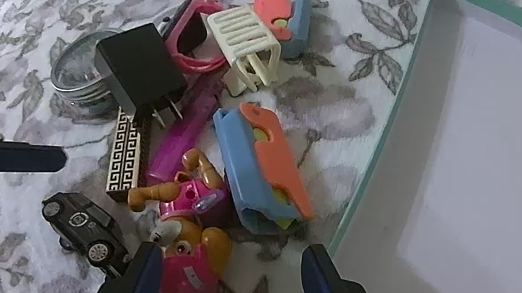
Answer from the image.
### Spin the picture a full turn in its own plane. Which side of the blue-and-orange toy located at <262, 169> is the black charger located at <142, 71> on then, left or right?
left

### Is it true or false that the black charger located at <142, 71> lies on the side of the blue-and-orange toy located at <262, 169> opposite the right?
true

